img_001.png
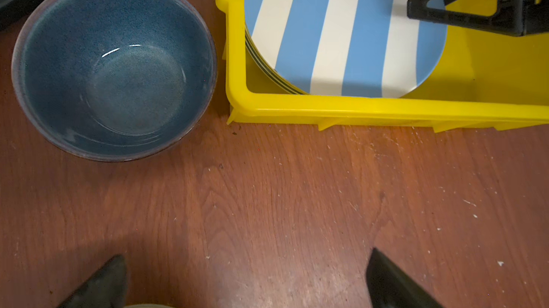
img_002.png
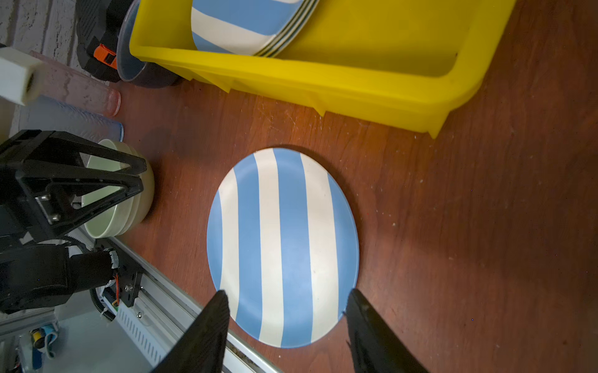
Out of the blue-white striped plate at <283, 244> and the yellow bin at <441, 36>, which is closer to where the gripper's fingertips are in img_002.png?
the blue-white striped plate
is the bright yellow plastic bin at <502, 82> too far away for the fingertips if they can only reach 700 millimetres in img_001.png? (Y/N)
N
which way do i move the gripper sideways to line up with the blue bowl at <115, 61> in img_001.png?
left
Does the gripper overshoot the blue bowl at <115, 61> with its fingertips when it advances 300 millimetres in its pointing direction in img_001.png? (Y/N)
Y
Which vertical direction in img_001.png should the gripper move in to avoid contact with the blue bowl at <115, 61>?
down
